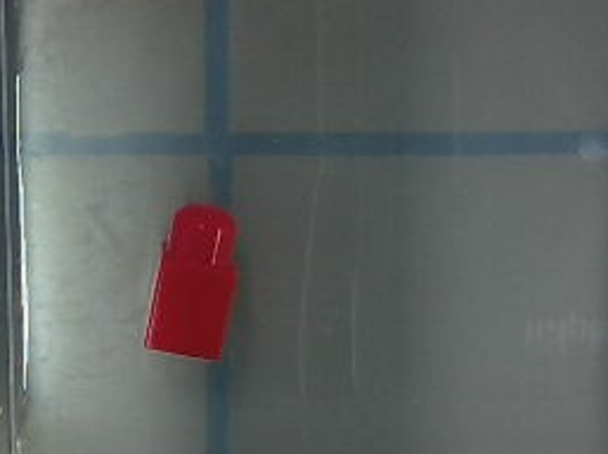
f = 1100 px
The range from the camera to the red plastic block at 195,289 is 0.44 m.
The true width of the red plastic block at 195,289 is 0.03 m.
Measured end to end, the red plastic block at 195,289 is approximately 0.06 m.
